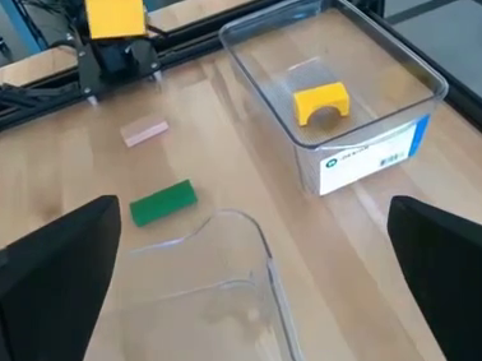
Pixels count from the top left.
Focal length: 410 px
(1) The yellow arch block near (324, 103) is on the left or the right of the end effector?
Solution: right
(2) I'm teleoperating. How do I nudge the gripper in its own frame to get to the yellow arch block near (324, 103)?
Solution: right 4.8 inches, down 2.6 inches, forward 15.0 inches
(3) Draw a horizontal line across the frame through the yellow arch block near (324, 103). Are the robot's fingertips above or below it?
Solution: below
